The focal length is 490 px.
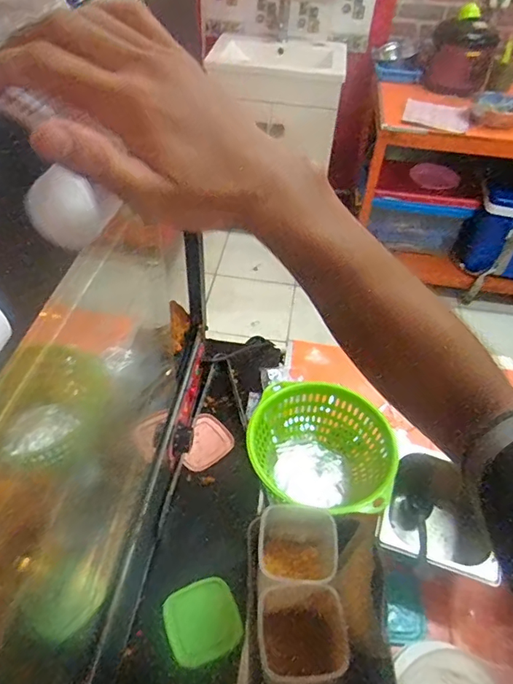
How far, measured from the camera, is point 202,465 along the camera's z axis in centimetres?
81.2

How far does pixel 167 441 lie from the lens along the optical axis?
75.5 centimetres

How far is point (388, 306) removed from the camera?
30.5cm

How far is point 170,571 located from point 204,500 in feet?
0.368

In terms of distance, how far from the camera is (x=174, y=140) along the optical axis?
9.36 inches

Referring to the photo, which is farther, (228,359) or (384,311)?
(228,359)

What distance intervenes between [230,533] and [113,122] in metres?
0.670

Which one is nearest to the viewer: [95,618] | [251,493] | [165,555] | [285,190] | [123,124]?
[123,124]

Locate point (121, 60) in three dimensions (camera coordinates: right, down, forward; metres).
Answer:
(-0.062, -0.130, 0.227)

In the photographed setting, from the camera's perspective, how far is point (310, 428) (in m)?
0.867

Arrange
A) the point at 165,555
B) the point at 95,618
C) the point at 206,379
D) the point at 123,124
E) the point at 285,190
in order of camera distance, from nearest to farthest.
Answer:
the point at 123,124 → the point at 285,190 → the point at 95,618 → the point at 165,555 → the point at 206,379

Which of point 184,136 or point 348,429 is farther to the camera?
point 348,429

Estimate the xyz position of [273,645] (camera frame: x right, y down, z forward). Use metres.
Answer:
(0.020, 0.359, 0.582)

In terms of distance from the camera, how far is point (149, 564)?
708 mm

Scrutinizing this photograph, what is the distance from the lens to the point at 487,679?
0.597 m

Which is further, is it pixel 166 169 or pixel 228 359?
pixel 228 359

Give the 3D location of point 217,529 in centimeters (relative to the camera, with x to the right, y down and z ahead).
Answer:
(-6.1, 29.1, 76.5)

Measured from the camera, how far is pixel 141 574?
2.273 ft

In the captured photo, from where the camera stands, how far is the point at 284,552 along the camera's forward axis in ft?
2.231

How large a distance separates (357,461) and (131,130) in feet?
2.355

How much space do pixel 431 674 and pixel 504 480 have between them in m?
0.422

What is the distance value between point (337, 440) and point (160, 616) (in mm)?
386

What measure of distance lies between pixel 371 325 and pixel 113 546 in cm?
45.8
